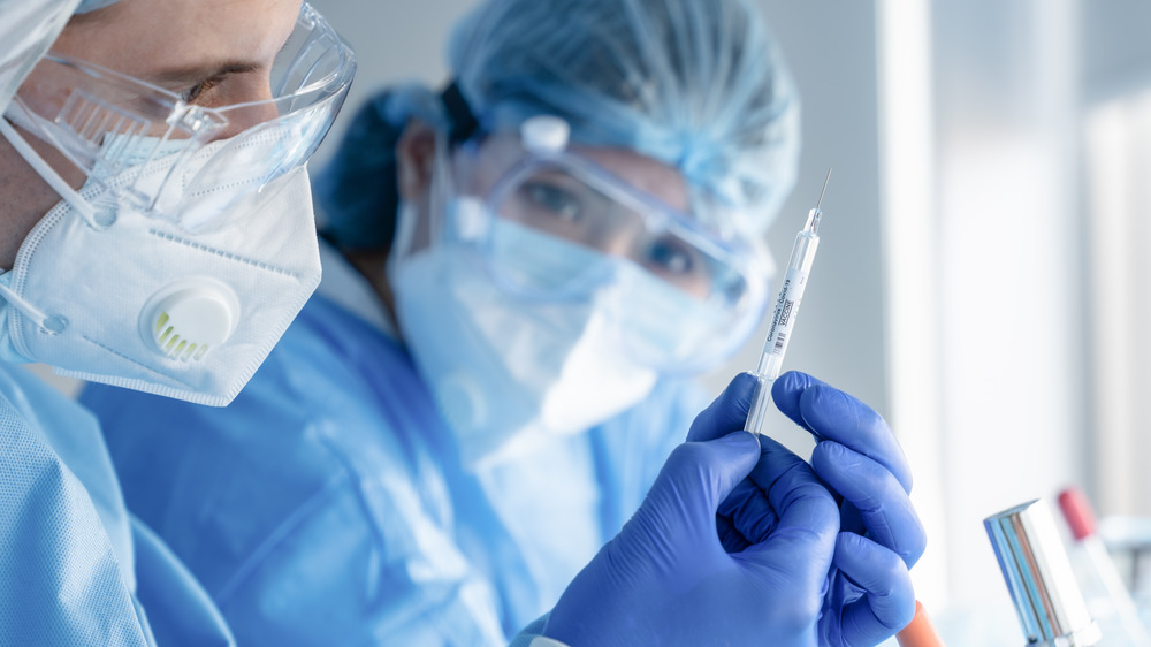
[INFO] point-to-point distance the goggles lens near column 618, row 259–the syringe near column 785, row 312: 9 inches
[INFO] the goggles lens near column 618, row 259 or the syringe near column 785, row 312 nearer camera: The syringe
